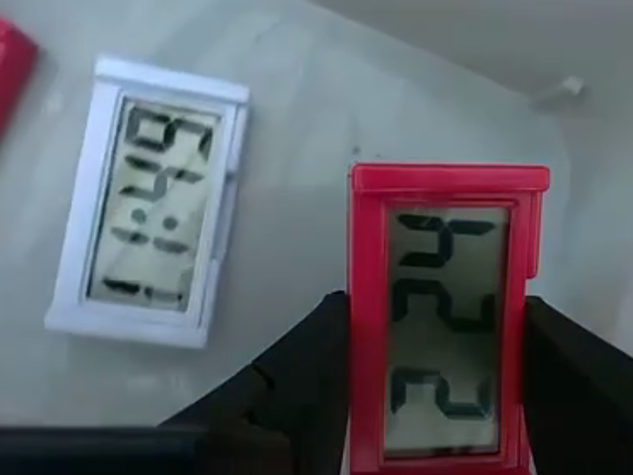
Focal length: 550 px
Say the depth of the grey display at (449,322). (Unit: m) Just the number. 0.095
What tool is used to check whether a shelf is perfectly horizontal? A spirit level
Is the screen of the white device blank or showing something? It is showing dark digits.
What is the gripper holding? It is holding a small red device with a digital screen.
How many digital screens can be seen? Two
